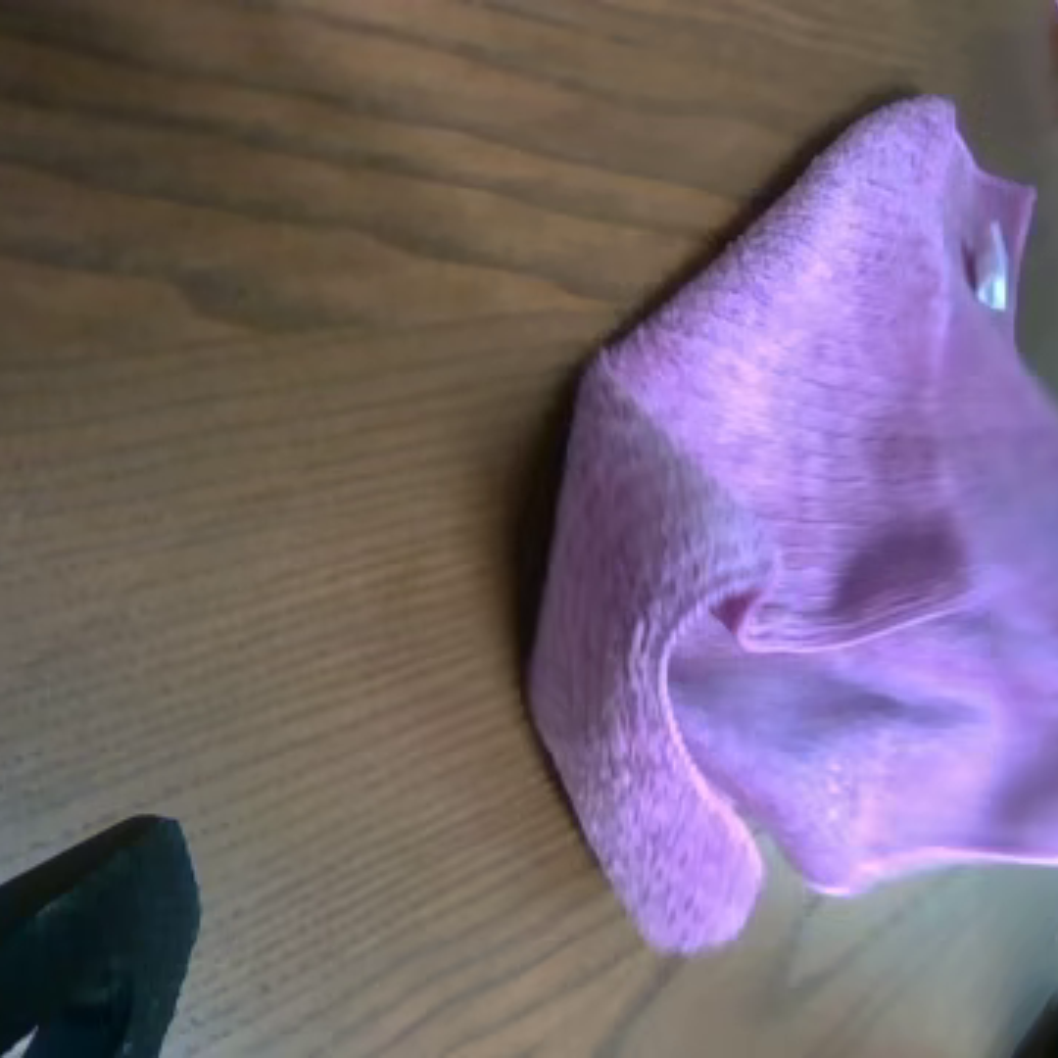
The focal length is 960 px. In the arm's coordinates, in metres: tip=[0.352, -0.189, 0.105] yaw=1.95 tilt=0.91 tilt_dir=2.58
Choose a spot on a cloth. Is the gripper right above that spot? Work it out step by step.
Cloth: at (839, 592)
Going straight down, the gripper lands at: (162, 719)
Offset right in the image ≈ 0.195 m
Offset up in the image ≈ 0.021 m
Image right, in the arm's axes = (cos(yaw), sin(yaw)) = (cos(1.95), sin(1.95)) = (-0.370, 0.929)
Image up, in the arm's axes = (-sin(yaw), cos(yaw)) = (-0.929, -0.370)
Move = offset right × image right + offset up × image up = 0.195 × (-0.370, 0.929) + 0.021 × (-0.929, -0.370) = (-0.092, 0.173) m
Goal = tip + move = (0.352, -0.189) + (-0.092, 0.173) = (0.260, -0.016) m
Distance to move = √((-0.092)² + 0.173²) = 0.196 m
Lined up (within 0.02 m)? 0.196 ≥ 0.02, so no
